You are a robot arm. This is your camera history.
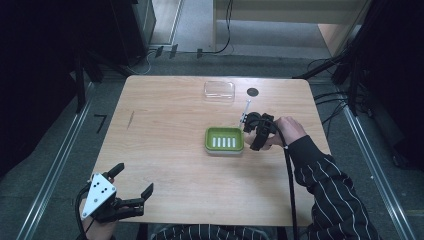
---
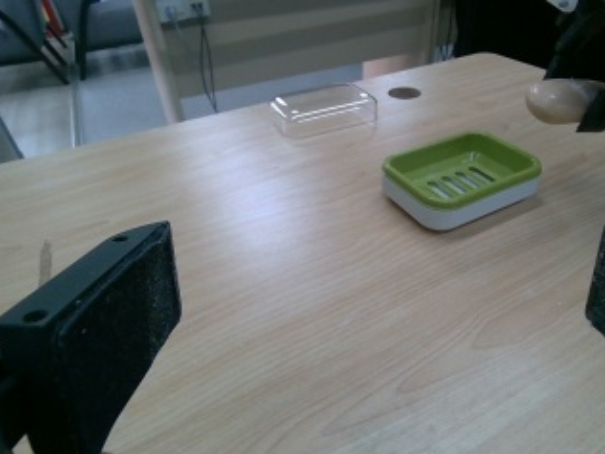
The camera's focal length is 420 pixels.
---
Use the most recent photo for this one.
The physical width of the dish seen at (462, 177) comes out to 5 inches.
